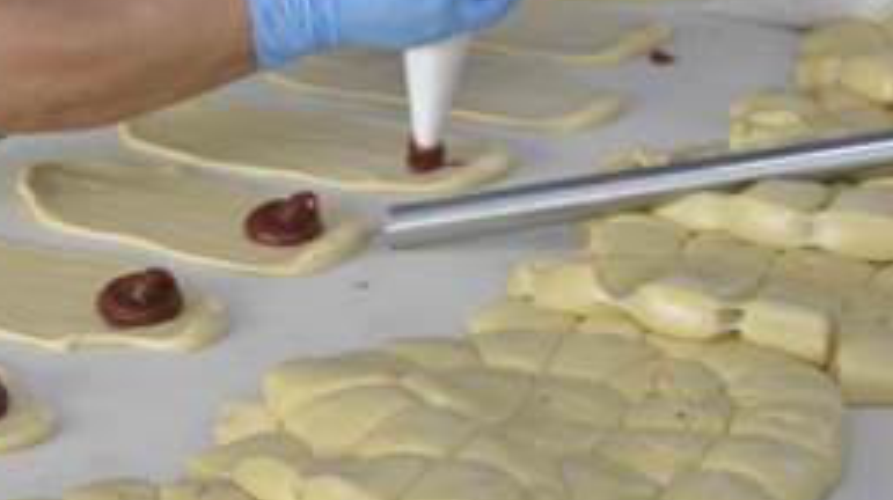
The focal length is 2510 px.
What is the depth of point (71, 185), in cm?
164.3
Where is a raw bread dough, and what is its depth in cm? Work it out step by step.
Position in the image: (310, 147)
Opposite edges: (123, 126), (512, 168)
Size in pixels = sqrt((512 - 123)**2 + (168 - 126)**2) = 391 px
True size ~ 26.6 cm
Distance from the camera = focal length * true size / size in pixels = 2510 * 26.6 / 391 = 170.8 cm
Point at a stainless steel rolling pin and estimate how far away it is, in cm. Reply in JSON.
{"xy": [686, 182], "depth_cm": 152.8}
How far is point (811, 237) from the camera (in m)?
1.492
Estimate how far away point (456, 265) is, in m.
1.535
